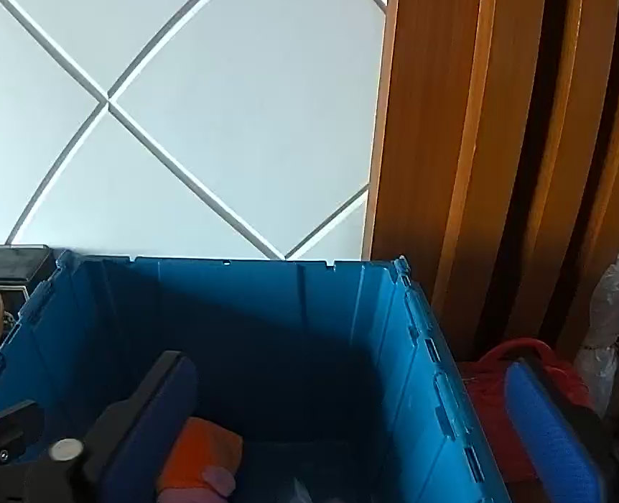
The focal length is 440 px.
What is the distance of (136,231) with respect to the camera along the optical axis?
743 millimetres

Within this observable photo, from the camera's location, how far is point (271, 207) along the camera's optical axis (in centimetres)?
74.9

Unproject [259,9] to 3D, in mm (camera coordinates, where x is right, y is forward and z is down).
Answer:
(-81, 591, -361)

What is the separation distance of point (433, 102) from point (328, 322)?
332 millimetres

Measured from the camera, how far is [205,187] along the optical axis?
2.362ft

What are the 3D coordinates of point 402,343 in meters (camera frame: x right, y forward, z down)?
(0.089, 0.417, 0.090)

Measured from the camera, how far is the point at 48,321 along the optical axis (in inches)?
15.47

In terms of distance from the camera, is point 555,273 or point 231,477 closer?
point 231,477

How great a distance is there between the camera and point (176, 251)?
0.770 metres

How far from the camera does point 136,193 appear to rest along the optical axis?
27.99 inches

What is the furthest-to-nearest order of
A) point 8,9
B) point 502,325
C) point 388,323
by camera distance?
point 502,325 → point 8,9 → point 388,323

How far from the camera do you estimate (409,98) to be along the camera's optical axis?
0.567m

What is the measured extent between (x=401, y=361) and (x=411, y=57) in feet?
1.281

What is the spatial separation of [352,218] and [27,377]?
0.579m

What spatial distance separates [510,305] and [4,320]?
0.912 metres

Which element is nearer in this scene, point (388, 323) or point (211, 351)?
point (388, 323)

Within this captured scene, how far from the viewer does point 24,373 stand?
0.337 meters

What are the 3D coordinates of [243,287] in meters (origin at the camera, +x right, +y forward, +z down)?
(-0.076, 0.498, 0.041)

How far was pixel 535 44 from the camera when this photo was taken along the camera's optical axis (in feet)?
1.624

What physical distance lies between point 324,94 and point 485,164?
0.887ft

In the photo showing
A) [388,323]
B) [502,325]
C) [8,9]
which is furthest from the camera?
[502,325]

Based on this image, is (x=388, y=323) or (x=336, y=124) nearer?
(x=388, y=323)

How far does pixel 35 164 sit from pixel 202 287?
44.3cm
